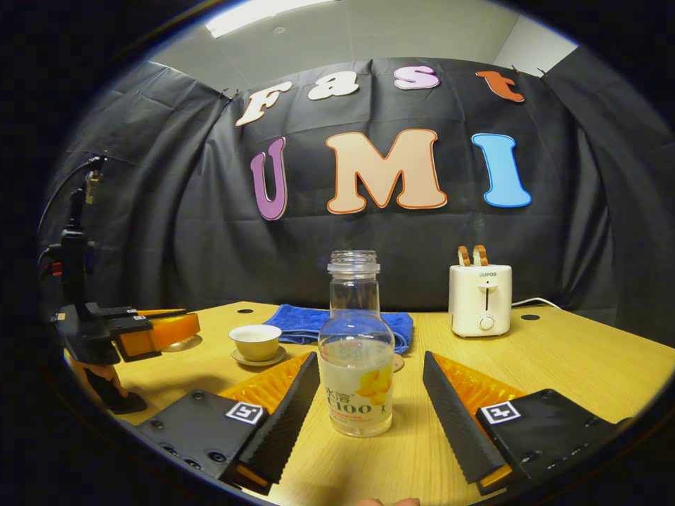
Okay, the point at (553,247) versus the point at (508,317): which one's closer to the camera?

point at (508,317)

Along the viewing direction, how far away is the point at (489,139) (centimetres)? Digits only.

52.5

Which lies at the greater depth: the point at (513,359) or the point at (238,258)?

point at (238,258)

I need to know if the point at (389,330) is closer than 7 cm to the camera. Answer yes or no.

no

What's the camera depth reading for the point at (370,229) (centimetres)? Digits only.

67.8

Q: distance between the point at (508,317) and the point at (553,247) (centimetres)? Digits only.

38.0

